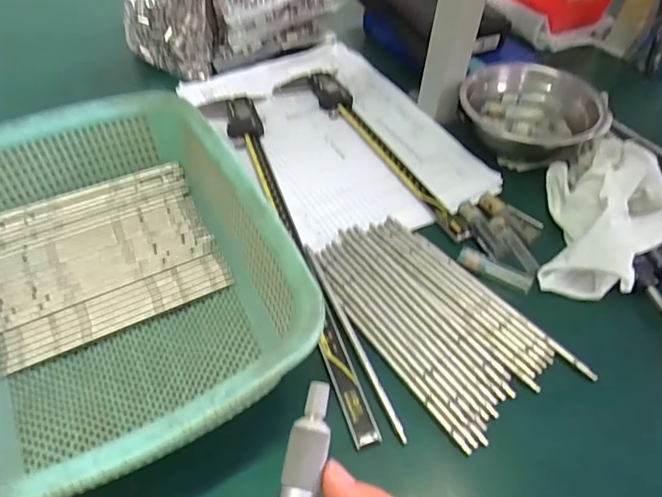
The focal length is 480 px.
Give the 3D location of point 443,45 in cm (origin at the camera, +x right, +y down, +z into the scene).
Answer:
(10.1, -18.3, 43.4)

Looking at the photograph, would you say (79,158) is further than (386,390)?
Yes

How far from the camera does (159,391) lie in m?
0.307

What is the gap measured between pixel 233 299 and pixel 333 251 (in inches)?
3.42

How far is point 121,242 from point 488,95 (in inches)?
14.30

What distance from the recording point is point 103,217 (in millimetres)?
381

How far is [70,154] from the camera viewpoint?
0.396 m

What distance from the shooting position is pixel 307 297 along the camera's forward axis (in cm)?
26.3

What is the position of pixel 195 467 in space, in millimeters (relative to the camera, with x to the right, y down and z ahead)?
(-83, 133, 288)

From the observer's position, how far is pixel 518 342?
0.336m

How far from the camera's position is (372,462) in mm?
286

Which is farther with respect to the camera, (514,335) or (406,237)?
(406,237)

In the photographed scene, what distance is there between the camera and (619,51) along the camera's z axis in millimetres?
570

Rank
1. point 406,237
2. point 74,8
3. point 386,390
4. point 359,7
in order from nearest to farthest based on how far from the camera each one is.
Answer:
point 386,390
point 406,237
point 359,7
point 74,8

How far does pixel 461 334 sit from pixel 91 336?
0.258 m

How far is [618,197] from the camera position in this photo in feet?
1.213

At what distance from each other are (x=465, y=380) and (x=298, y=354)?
0.133 metres

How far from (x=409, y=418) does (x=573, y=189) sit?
239 millimetres

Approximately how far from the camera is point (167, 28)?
500 millimetres

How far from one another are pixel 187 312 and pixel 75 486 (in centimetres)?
15.9

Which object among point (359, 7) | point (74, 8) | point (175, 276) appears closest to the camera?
point (175, 276)

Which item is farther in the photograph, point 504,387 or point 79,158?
point 79,158

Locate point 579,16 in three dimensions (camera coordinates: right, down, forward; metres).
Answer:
(0.290, -0.271, 0.568)
